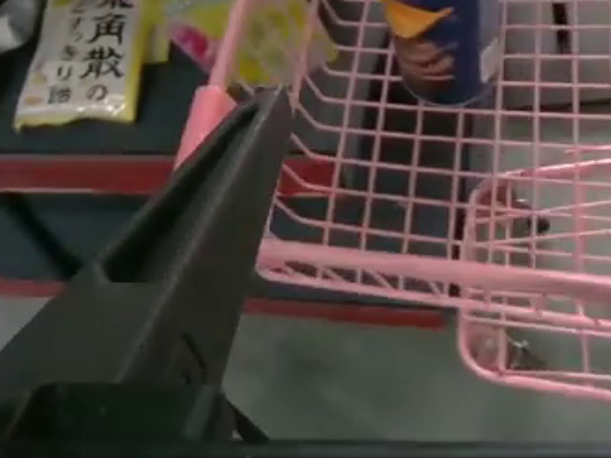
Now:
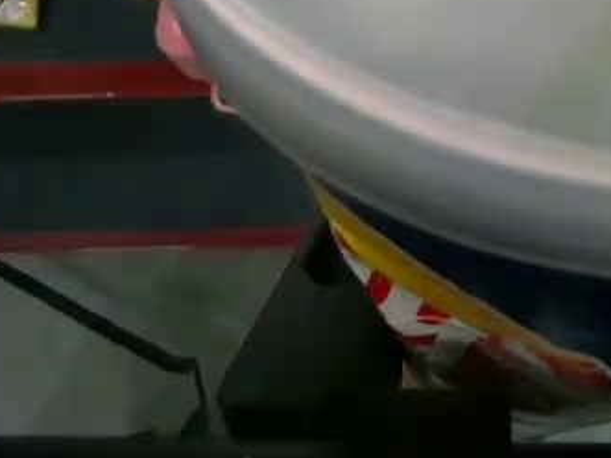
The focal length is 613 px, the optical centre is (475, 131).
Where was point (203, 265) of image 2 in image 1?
[317, 332]
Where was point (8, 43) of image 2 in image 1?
[109, 138]
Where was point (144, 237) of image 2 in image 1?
[259, 305]
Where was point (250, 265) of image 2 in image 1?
[362, 337]
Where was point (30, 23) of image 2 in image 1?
[128, 116]
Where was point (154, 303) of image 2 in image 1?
[269, 369]
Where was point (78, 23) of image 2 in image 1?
[172, 115]
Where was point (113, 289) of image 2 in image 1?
[233, 349]
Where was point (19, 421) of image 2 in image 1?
out of view
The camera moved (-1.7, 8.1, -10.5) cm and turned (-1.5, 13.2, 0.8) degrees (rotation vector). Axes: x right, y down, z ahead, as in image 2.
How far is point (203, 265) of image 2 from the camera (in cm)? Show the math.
Same point in image 1: (317, 332)
Lens distortion: small
With the camera's turn undone = (317, 332) rotated by (1.5, -13.2, -0.8) degrees = (159, 335)
Parallax in y = 335 - 265 = 70 px
Pixels from centre = 335 - 131 = 204 px
Depth = (focal length * move down - pixels from centre * move ahead) / parallax = (613 * 8.1 - 204 * (-10.5)) / 70 = (4965.3 - (-2142)) / 70 = 7107.3 / 70 = 101.5 cm
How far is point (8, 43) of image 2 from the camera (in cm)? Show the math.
Same point in image 1: (109, 138)
Lens distortion: small
With the camera's turn undone = (109, 138) rotated by (1.5, -13.2, -0.8) degrees = (-118, 129)
Parallax in x = -118 - 8 = -126 px
Pixels from centre = -118 - 475 = -593 px
Depth = (focal length * move right - pixels from centre * move ahead) / parallax = (613 * (-1.7) - (-593) * (-10.5)) / (-126) = (-1042.1 - 6226.5) / (-126) = -7268.6 / (-126) = 57.7 cm
